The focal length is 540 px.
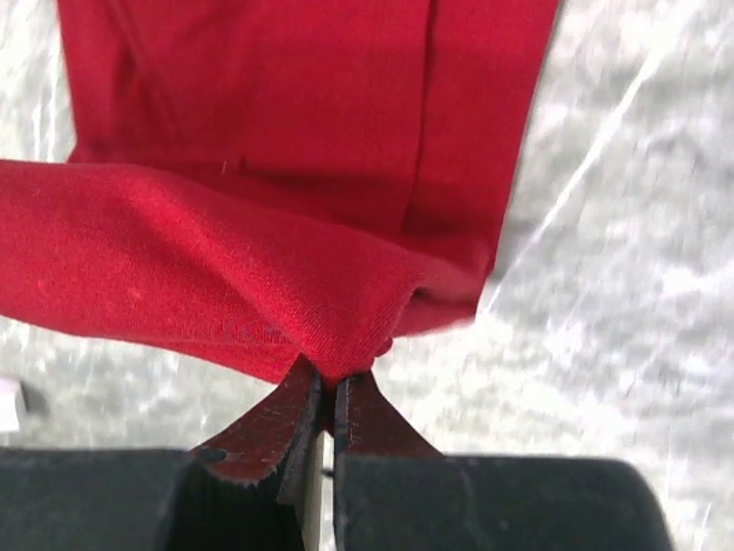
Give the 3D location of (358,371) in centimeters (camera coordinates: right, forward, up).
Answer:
(-0.2, 11.9, -2.1)

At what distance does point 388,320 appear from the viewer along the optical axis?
0.135 meters

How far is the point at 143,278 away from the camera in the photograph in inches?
6.03

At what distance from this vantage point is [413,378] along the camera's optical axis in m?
0.297

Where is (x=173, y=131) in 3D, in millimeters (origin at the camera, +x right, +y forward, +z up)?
(-104, 289, 78)

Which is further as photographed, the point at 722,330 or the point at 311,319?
the point at 722,330

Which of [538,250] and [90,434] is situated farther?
[90,434]

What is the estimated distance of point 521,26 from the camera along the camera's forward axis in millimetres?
225

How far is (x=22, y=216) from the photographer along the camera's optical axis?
16.6 cm

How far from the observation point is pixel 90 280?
0.520 feet

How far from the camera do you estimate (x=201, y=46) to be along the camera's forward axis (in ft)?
0.887

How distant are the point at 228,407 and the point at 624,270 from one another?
0.819 ft

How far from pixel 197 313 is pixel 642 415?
0.218m

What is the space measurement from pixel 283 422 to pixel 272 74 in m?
0.215

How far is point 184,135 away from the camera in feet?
0.942

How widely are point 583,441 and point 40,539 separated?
0.284m

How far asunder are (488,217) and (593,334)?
7.5cm

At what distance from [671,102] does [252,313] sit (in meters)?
0.187

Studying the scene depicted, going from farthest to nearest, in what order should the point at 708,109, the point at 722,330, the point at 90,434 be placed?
the point at 90,434 > the point at 722,330 > the point at 708,109

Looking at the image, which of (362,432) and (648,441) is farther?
(648,441)

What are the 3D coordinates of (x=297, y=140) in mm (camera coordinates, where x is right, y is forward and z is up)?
(-34, 267, 66)

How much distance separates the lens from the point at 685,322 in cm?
24.1

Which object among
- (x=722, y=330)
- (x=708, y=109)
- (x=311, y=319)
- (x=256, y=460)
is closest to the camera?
(x=256, y=460)
